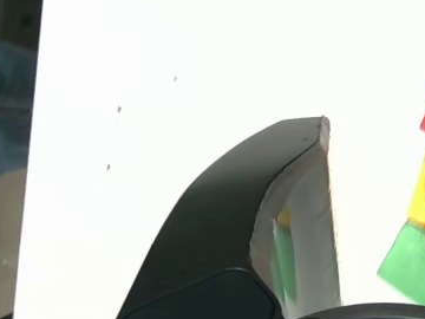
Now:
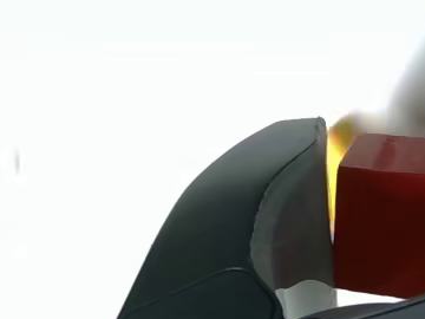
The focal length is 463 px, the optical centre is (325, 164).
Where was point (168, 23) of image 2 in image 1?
[340, 58]
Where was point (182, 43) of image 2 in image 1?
[352, 75]
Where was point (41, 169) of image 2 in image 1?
hidden
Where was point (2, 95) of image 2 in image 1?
[204, 126]
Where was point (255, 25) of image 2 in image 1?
[420, 55]
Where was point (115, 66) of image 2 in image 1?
[293, 99]
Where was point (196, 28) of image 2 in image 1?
[365, 62]
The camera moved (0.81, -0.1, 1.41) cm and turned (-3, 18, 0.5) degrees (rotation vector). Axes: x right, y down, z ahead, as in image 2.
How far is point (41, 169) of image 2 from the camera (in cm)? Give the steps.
In image 1: hidden, so can't triangulate
Estimated depth ~ 29.5 cm
